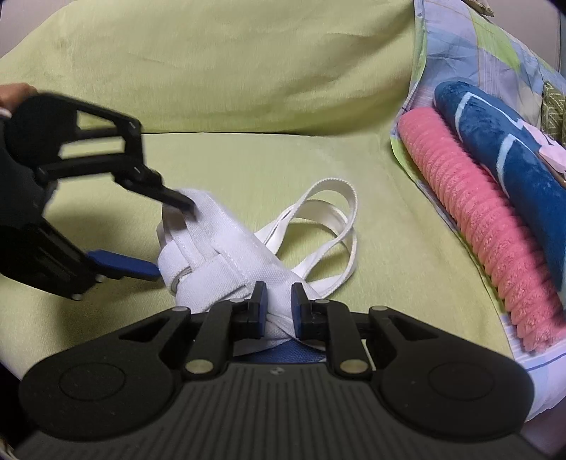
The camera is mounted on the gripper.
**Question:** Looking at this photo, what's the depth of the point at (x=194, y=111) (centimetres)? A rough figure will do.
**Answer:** 54

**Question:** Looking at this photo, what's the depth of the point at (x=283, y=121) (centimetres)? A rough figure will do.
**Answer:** 55

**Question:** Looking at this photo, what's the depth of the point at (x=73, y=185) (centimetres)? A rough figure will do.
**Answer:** 37

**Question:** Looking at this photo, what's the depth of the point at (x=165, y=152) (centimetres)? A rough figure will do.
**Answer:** 46

